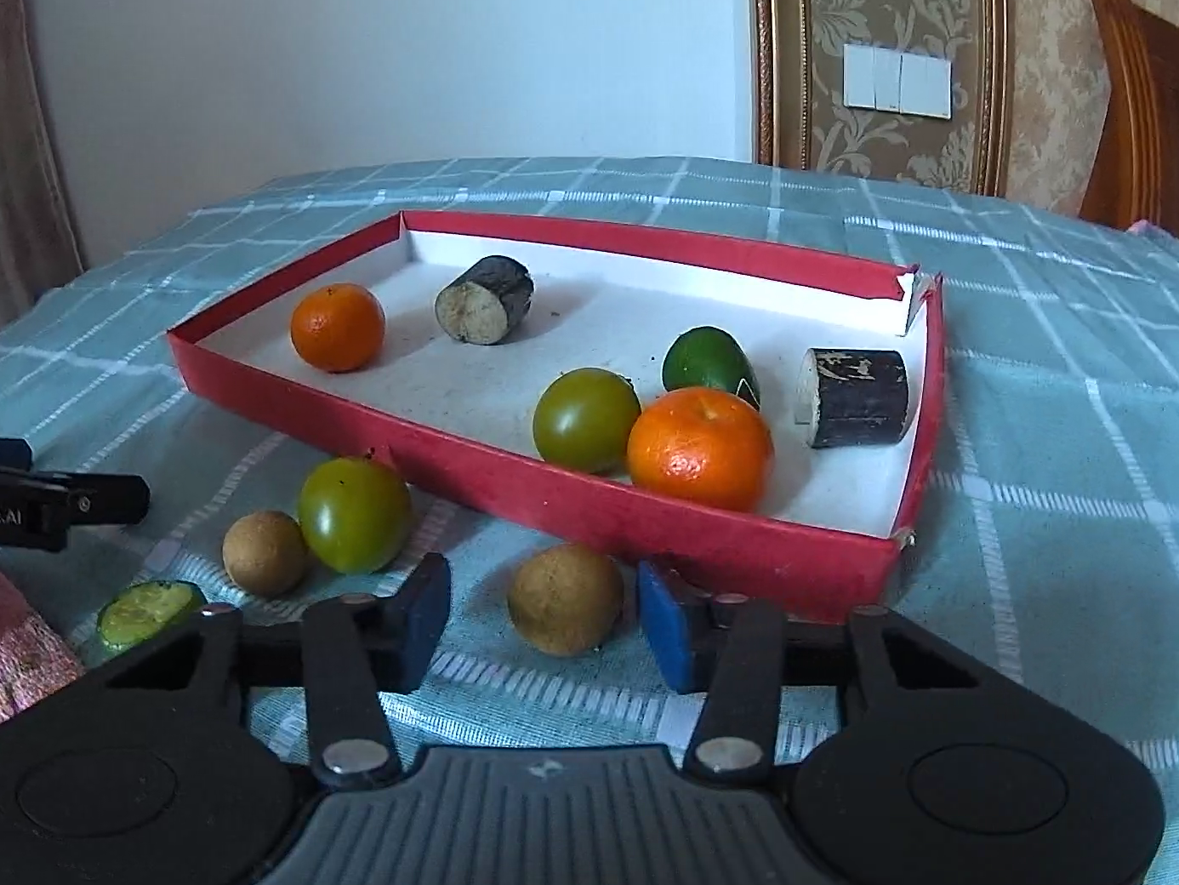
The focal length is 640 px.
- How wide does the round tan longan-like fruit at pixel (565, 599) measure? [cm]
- about 2.7 centimeters
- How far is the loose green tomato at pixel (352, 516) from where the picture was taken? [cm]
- about 17.2 centimeters
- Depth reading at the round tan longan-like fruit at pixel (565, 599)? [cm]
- about 14.5 centimeters
